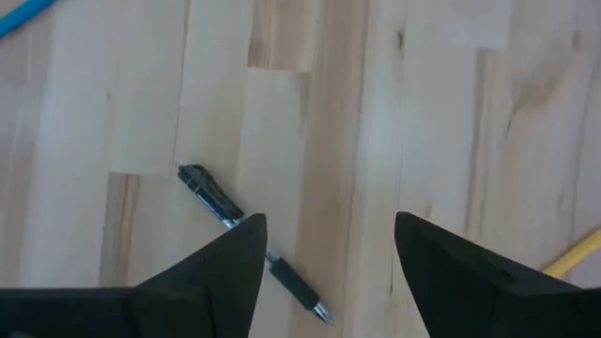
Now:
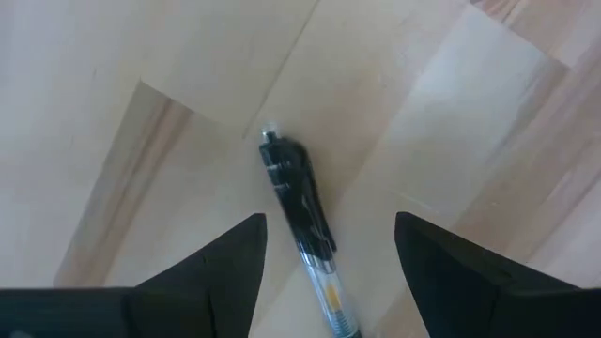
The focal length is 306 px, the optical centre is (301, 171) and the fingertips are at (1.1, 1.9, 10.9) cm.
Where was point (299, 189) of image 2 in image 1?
[208, 188]
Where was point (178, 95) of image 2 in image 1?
[131, 169]
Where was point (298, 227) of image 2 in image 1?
[216, 207]
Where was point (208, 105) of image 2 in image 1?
[147, 168]
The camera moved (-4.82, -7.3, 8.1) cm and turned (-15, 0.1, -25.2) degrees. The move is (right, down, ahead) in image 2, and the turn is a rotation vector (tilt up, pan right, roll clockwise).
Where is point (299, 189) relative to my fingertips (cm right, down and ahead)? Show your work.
In image 1: (208, 188)
Lens distortion: small
Corrected for the turn = (208, 188) rotated by (15, -0.1, 25.2) degrees = (223, 66)
Disparity in y = 66 - 189 = -123 px
Pixels from centre = 66 - 171 = -105 px
Depth = (focal length × move down - pixels from centre × move ahead) / disparity = (306 × (-7.3) - (-105) × 8.1) / (-123) = (-2233.8 - (-850.5)) / (-123) = -1383.3 / (-123) = 11.2 cm
Right of the camera = (x - centre x) × depth / focal length = (299 - 301) × 11.2 / 306 = -0.1 cm
Down from the camera = (y - centre y) × depth / focal length = (189 - 171) × 11.2 / 306 = 0.7 cm
From the fingertips = (right, down, depth) - fingertips = (-0.1, 0.7, 11.2) - (1.1, 1.9, 10.9) = (-1.2, -1.2, 0.3) cm
Between the fingers? maybe
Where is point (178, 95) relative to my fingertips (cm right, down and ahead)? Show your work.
In image 1: (131, 169)
Lens distortion: small
Corrected for the turn = (131, 169) rotated by (15, -0.1, 25.2) degrees = (155, 10)
Disparity in y = 10 - 95 = -85 px
Pixels from centre = 10 - 171 = -161 px
Depth = (focal length × move down - pixels from centre × move ahead) / disparity = (306 × (-7.3) - (-161) × 8.1) / (-85) = (-2233.8 - (-1304.1)) / (-85) = -929.7 / (-85) = 10.9 cm
Right of the camera = (x - centre x) × depth / focal length = (178 - 301) × 10.9 / 306 = -4.4 cm
Down from the camera = (y - centre y) × depth / focal length = (95 - 171) × 10.9 / 306 = -2.7 cm
From the fingertips = (right, down, depth) - fingertips = (-4.4, -2.7, 10.9) - (1.1, 1.9, 10.9) = (-5.5, -4.6, 0.0) cm
Between the fingers? no
